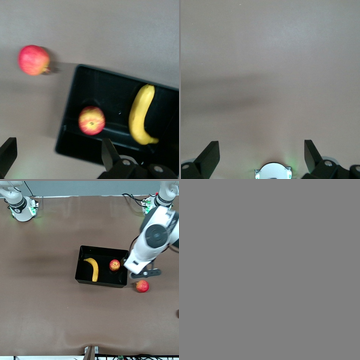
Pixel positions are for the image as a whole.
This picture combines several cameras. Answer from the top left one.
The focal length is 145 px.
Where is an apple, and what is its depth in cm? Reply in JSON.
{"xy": [92, 120], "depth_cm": 37.8}
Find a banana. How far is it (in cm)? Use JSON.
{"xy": [142, 113], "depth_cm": 38.3}
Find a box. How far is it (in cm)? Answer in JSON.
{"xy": [70, 112], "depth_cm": 45.2}
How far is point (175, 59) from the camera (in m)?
0.376
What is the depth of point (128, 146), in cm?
46.3
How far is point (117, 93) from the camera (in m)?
0.418
